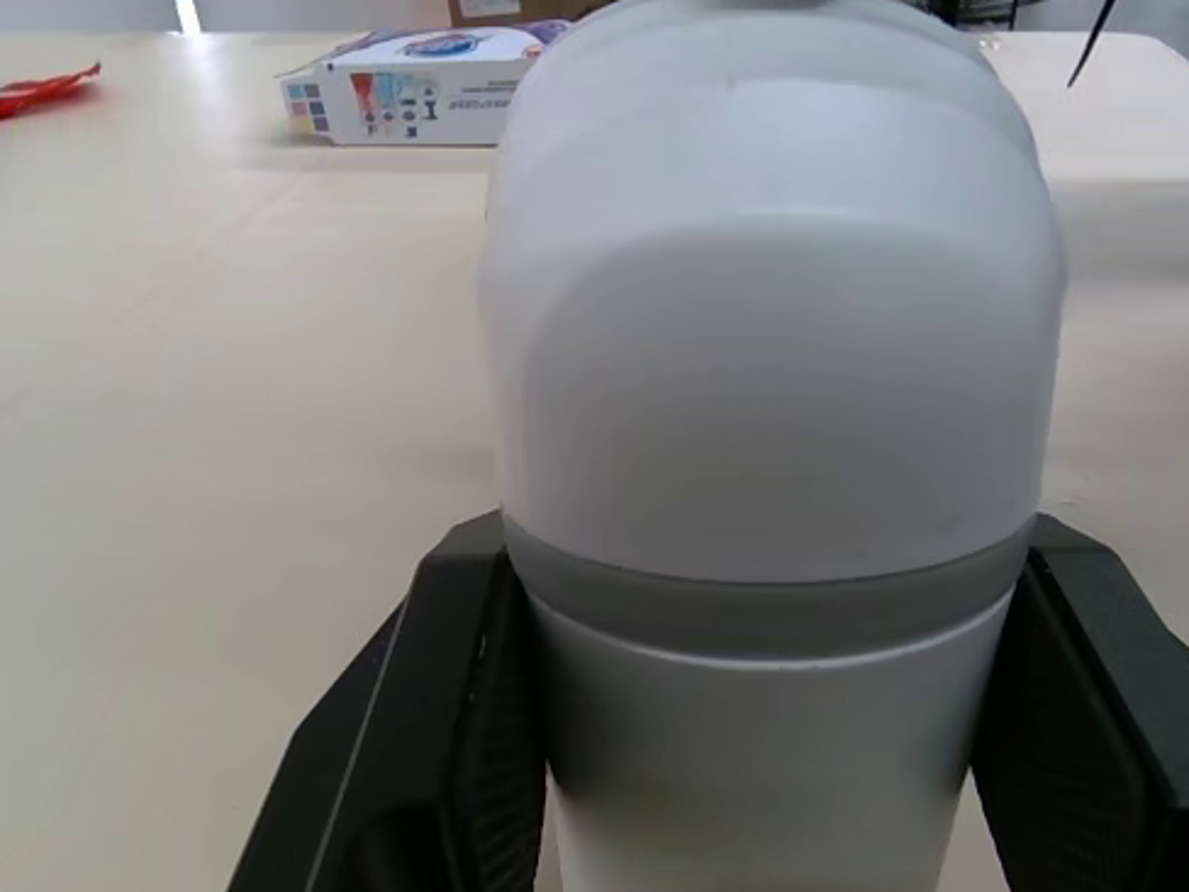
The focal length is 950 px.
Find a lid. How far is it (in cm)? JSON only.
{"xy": [771, 257], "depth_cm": 5.9}
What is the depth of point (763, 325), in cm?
6.0
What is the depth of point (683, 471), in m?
0.062
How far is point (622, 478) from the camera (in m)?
0.064
